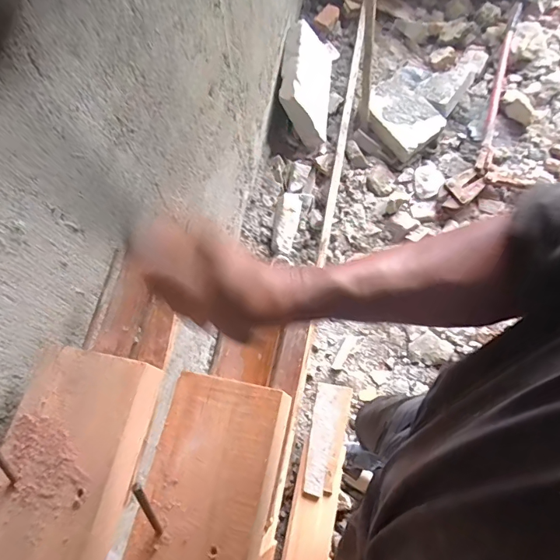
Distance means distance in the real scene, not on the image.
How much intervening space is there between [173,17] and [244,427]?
23.17 inches

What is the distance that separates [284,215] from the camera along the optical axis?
1.459 meters

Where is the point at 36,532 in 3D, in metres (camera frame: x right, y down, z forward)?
(-0.198, 0.206, 0.354)

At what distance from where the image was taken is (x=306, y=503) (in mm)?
1085

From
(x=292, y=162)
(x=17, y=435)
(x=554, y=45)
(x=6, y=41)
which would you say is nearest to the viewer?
(x=6, y=41)

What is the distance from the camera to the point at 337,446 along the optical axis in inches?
44.72

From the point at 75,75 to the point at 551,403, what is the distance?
0.498m

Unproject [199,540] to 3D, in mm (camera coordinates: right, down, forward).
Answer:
(-68, 221, 369)

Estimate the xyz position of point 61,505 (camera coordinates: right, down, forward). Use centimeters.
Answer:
(-18.1, 18.7, 36.1)

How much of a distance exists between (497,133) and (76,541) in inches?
64.05

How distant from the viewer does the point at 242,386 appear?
0.418 m

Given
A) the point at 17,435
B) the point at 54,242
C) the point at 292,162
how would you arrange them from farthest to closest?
the point at 292,162, the point at 54,242, the point at 17,435

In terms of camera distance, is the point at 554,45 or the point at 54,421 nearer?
the point at 54,421

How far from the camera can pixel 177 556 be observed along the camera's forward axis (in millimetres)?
368

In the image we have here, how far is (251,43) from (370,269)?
37.94 inches

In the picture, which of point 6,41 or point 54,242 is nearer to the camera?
point 6,41

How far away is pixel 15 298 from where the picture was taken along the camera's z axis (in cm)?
41.7

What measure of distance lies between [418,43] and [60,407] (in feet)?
6.090

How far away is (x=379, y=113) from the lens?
1.511 metres

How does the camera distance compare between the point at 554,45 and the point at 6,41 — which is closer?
the point at 6,41

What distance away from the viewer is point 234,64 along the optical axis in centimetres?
97.4

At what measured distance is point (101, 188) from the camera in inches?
20.92

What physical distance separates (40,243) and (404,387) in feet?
3.567
